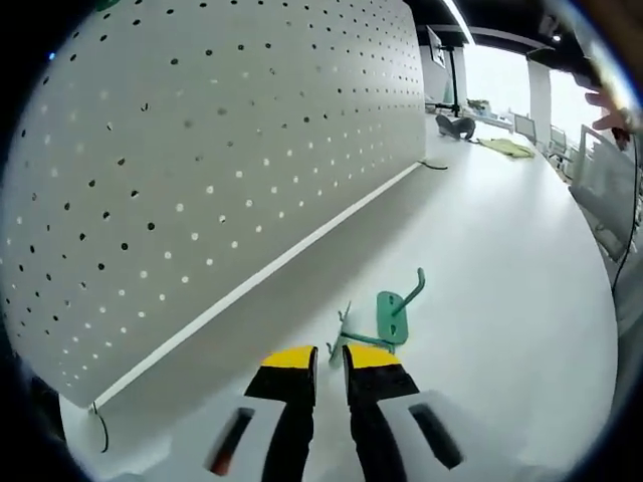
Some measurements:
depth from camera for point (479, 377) approx. 3.7 inches
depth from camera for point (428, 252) approx. 7.7 inches
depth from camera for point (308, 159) approx. 7.5 inches
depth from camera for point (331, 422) approx. 3.8 inches
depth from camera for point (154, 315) approx. 4.9 inches
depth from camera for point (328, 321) approx. 6.1 inches
